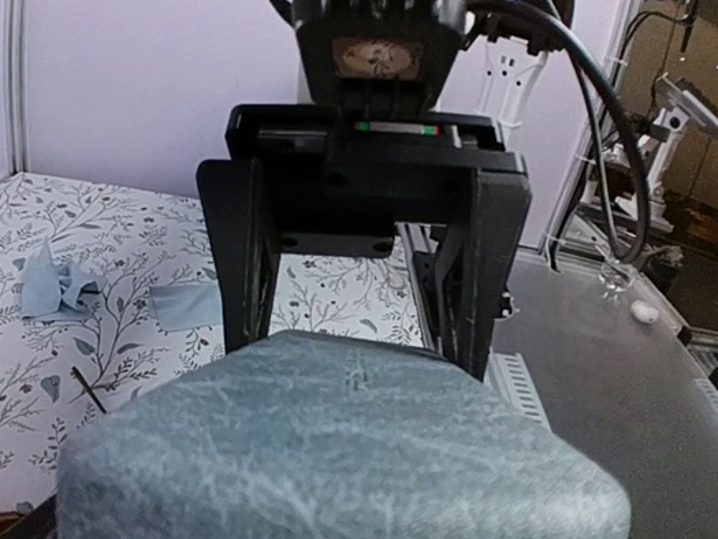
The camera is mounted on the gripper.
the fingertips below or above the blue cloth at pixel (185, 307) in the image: Below.
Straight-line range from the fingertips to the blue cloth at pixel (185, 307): 43 centimetres.
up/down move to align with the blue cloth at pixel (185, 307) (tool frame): 17 centimetres down.
